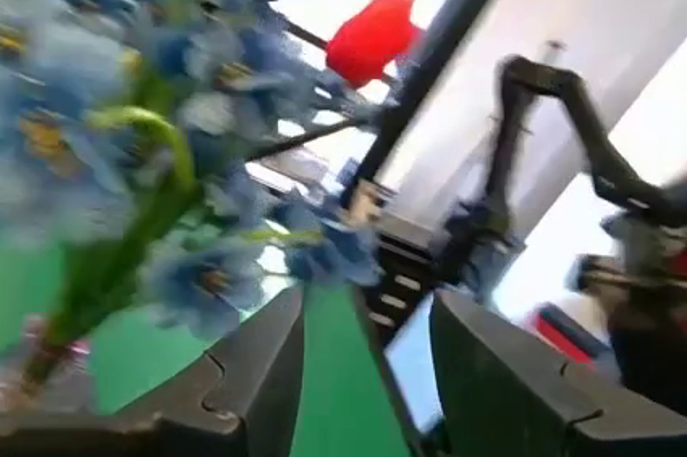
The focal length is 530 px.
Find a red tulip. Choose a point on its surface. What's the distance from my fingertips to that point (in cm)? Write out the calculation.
Where the fingertips would meet: pixel (357, 311), depth ≈ 11.0 cm
Red tulip: pixel (377, 36), depth ≈ 20.3 cm
Forward = object depth - fingertip depth = 20.3 - 11.0 = 9.3 cm
Right of the fingertips ≈ 1.7 cm
Down from the fingertips ≈ -9.0 cm
Distance = sqrt(forward^2 + right^2 + down^2) = sqrt(9.3^2 + 1.7^2 + (-9.0)^2) = 13.1 cm
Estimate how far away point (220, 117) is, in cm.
15.4
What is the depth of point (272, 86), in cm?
17.0
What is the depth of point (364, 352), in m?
0.63
